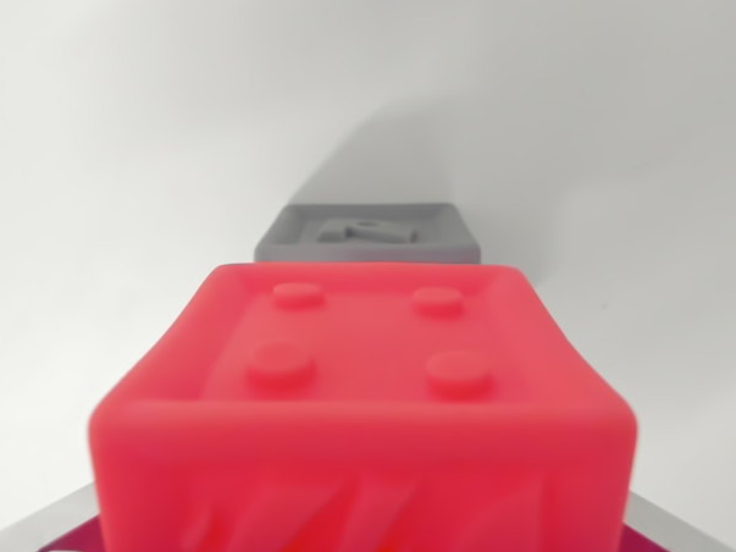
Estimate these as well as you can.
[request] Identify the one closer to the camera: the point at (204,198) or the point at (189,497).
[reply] Between the point at (204,198) and the point at (189,497), the one closer to the camera is the point at (189,497).
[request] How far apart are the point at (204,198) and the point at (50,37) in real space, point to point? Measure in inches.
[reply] The segment joining the point at (204,198) and the point at (50,37) has a length of 2.5 in.
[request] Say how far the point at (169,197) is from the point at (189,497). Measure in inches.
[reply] The distance from the point at (169,197) to the point at (189,497) is 5.7 in.
